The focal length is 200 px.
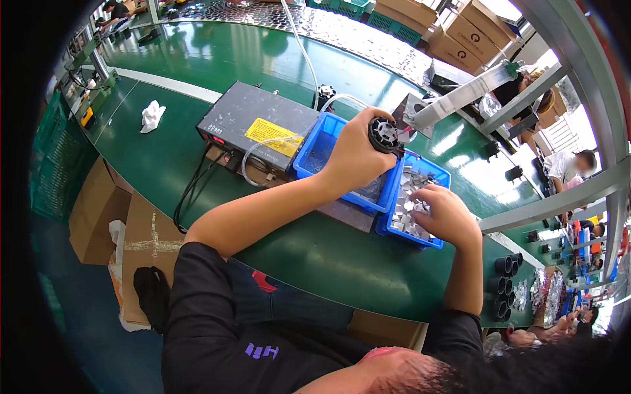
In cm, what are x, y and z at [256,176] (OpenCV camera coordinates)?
(-16.4, -3.9, 38.5)

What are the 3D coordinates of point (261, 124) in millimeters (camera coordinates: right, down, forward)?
(-148, -138, 354)

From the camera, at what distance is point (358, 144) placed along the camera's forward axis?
26.6 cm

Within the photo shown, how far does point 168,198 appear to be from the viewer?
1.254 ft

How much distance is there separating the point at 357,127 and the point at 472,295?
15.00 inches

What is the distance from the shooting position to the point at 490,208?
54.7 cm

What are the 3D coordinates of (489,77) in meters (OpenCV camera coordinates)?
(0.190, -0.148, 0.165)

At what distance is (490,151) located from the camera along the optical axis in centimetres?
62.2

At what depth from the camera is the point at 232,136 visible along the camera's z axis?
0.33 meters

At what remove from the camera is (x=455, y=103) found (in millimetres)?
209

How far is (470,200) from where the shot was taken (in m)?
0.54

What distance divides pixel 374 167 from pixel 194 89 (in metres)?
0.54

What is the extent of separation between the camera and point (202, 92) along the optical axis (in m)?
0.41

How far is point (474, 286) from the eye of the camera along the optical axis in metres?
0.30

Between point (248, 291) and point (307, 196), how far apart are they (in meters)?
0.38
